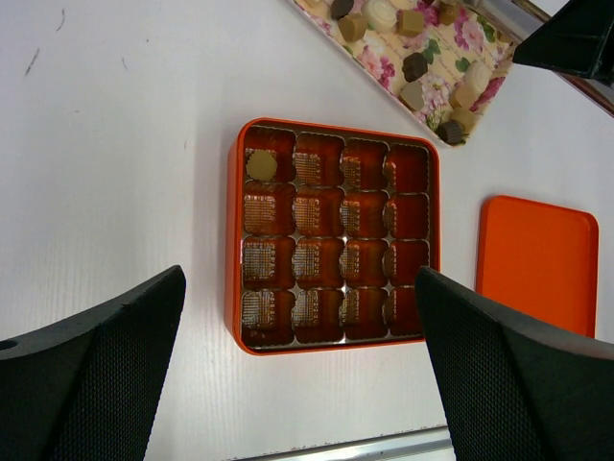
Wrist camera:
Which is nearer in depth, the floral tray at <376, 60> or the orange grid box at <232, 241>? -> The orange grid box is in front.
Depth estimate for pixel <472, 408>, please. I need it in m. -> Maybe 0.102 m.
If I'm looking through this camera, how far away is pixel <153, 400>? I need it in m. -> 0.118 m, roughly.
